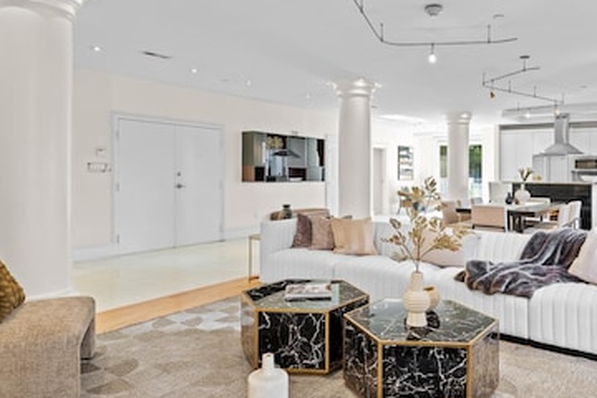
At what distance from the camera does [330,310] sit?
2.91 metres

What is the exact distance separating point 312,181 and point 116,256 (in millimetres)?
4420

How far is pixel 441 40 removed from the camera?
187 inches

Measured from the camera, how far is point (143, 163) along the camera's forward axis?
767cm

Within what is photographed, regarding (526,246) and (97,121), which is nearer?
(526,246)

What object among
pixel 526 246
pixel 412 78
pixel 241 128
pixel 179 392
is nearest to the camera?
pixel 179 392

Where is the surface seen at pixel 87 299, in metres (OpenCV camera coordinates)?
(-1.25, 0.60, 3.24)

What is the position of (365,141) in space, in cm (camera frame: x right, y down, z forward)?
(101, -84, 692)

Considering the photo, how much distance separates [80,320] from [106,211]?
4.77 metres

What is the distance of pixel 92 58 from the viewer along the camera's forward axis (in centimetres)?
631

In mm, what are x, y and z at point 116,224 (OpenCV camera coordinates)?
(-2506, 340, 7413)

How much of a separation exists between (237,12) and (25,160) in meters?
1.98

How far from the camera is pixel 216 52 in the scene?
5.67 meters

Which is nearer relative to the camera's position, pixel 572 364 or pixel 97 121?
pixel 572 364

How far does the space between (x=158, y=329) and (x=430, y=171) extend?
11.2m

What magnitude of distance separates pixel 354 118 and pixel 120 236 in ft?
12.3

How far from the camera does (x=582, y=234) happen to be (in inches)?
138

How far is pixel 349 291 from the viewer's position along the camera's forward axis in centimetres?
333

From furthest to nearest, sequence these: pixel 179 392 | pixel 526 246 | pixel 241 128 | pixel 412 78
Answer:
pixel 241 128
pixel 412 78
pixel 526 246
pixel 179 392

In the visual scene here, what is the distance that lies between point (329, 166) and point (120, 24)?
6678mm

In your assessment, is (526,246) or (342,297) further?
(526,246)

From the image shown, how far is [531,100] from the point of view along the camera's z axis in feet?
28.7

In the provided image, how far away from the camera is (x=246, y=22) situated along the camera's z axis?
449 cm
